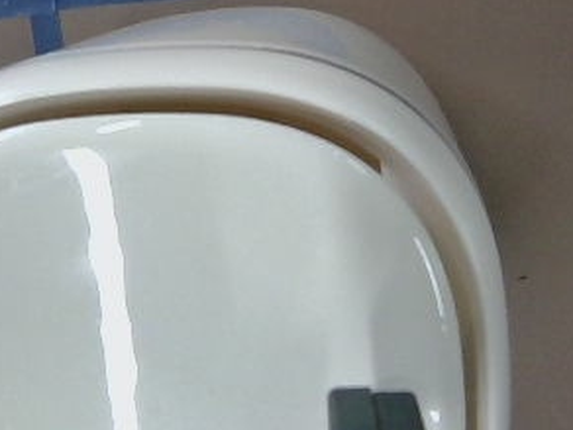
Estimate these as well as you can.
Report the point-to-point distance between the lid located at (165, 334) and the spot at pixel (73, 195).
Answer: 0.031 m
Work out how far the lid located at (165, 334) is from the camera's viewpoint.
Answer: 0.170 m
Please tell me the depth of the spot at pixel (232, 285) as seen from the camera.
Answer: 0.165 m
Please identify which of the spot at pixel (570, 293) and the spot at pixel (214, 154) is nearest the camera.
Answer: the spot at pixel (214, 154)
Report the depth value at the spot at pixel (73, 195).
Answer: 0.163 m
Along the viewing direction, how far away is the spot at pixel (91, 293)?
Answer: 0.169 m
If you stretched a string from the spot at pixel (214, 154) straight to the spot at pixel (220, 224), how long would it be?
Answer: 0.013 m
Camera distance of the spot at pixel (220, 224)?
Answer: 0.161 m
